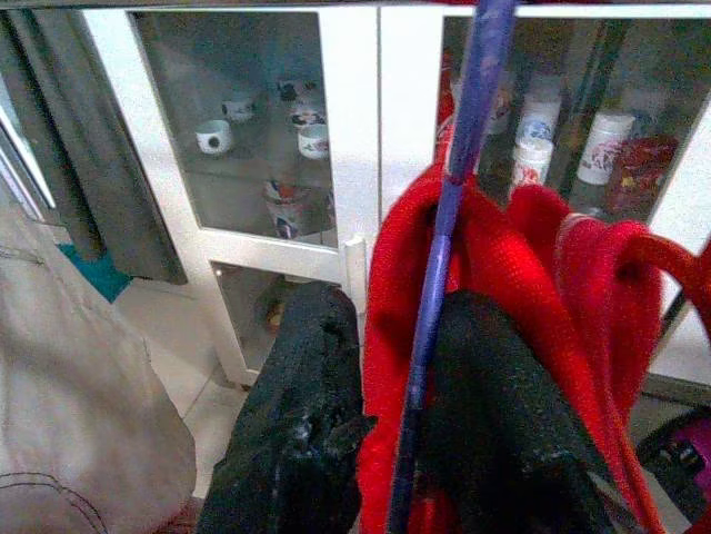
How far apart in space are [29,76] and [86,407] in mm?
927

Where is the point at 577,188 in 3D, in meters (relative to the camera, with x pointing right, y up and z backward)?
(0.294, 0.096, -0.593)

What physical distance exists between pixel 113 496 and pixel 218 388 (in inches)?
30.60

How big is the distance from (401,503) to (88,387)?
0.323m

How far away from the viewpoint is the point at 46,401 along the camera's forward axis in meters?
0.289

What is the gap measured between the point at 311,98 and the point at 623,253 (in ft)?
2.290

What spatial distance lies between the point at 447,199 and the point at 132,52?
23.46 inches

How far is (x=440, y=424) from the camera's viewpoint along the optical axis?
82mm

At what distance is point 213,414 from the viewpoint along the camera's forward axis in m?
1.006

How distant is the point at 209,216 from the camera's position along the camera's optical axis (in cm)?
73.6

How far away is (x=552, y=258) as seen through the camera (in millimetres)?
105

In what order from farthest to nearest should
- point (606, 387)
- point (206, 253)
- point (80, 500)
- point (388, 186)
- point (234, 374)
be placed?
point (234, 374) → point (206, 253) → point (388, 186) → point (80, 500) → point (606, 387)

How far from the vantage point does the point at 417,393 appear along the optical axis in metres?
0.089

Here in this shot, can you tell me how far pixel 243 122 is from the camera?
756mm

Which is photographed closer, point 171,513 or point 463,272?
point 463,272

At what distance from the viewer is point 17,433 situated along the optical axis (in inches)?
10.02

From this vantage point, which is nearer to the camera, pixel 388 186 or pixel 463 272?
pixel 463 272

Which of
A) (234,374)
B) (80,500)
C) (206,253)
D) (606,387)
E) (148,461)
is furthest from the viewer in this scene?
(234,374)

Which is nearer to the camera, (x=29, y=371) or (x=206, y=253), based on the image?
(x=29, y=371)

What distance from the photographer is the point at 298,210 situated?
78.9 cm

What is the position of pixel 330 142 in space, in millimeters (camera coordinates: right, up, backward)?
(-30, 142, -541)

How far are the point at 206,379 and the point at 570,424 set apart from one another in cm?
111.4

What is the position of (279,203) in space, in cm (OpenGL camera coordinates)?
(-13.4, 10.2, -79.6)
